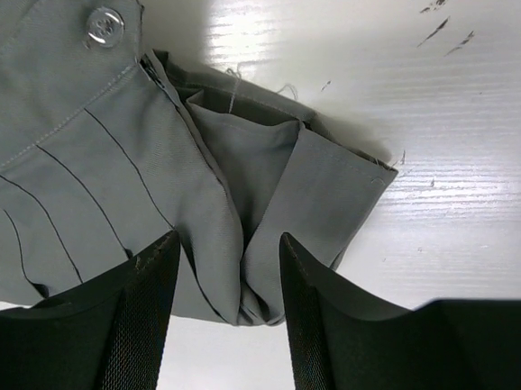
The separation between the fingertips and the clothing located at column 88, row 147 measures 9.1 cm.
